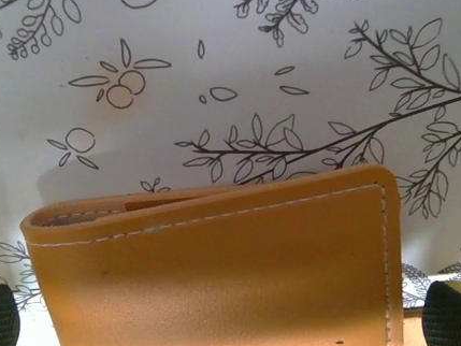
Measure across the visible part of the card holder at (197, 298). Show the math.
True size ≈ 7.4 cm
Edge pixels: (44, 294), (400, 284)
Apparent size = √((400 − 44)² + (294 − 284)²) = 356 px
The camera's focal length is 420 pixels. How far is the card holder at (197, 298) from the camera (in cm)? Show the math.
Depth = focal length × true size ÷ apparent size = 420 × 7.4 ÷ 356 = 8.7 cm
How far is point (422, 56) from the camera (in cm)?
8.1
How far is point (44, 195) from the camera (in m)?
0.091
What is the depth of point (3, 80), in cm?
8.1
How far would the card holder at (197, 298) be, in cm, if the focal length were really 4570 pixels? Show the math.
Depth = focal length × true size ÷ apparent size = 4570 × 7.4 ÷ 356 = 95.0 cm
